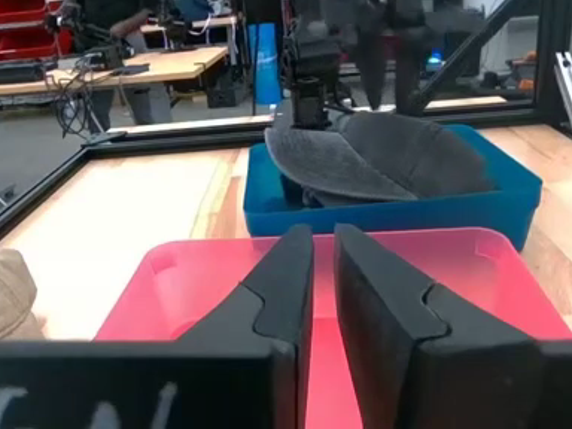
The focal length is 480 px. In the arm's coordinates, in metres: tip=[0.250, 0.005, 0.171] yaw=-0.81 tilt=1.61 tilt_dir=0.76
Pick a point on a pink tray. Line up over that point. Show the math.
Pink tray: at (189, 273)
Going straight down, the gripper lands: below the picture
Offset right in the picture ≈ -0.090 m
Offset up in the picture ≈ 0.217 m
Picture right, in the arm's axes = (cos(yaw), sin(yaw)) = (cos(-0.81), sin(-0.81)) = (0.689, -0.724)
Picture up, in the arm's axes = (-sin(yaw), cos(yaw)) = (0.724, 0.689)
Move = offset right × picture right + offset up × picture up = -0.090 × (0.689, -0.724) + 0.217 × (0.724, 0.689) = (0.095, 0.215) m
Target = tip + move = (0.250, 0.005) + (0.095, 0.215) = (0.345, 0.220) m
Length of the move = √(0.095² + 0.215²) = 0.235 m
Lined up already (within 0.02 m)? 0.235 ≥ 0.02, so no
